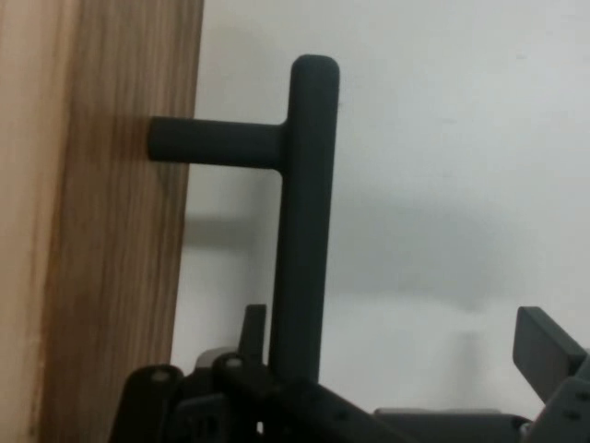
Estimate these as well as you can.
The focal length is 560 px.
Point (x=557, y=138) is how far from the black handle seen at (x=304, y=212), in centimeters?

Somewhere around 14.4 centimeters.

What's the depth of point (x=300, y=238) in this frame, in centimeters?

Somewhere near 14.3 centimeters.

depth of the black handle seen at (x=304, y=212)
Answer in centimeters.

It's about 14.3 centimeters away.

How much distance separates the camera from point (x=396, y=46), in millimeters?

Point (x=396, y=46) sits about 243 millimeters away.

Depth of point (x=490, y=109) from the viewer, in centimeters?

Somewhere near 23.8 centimeters.

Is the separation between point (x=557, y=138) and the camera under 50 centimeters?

Yes

